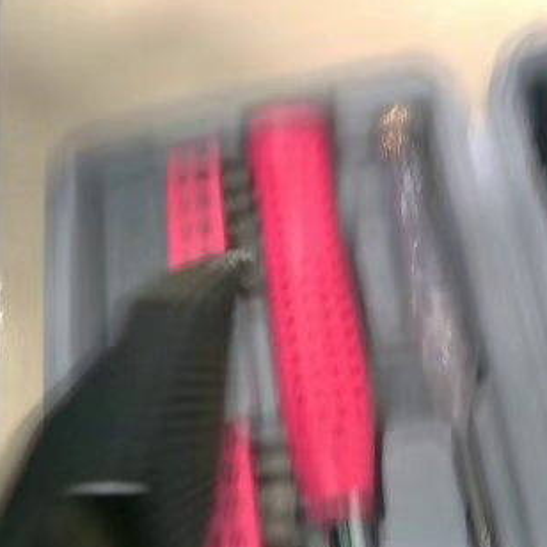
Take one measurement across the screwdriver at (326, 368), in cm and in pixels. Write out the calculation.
True size ≈ 2.1 cm
Edges: (279, 375), (365, 363)
Size in the image = sqrt((365 - 279)^2 + (375 - 363)^2) = 87 px
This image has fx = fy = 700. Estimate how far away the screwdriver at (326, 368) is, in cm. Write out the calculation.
Distance from the camera = focal length * true size / size in the image = 700 * 2.1 / 87 = 16.9 cm
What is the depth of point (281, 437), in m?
0.171
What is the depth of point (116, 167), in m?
0.207
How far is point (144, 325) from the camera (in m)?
0.076
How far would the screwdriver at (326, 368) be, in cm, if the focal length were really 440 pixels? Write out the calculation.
Distance from the camera = focal length * true size / size in the image = 440 * 2.1 / 87 = 10.6 cm
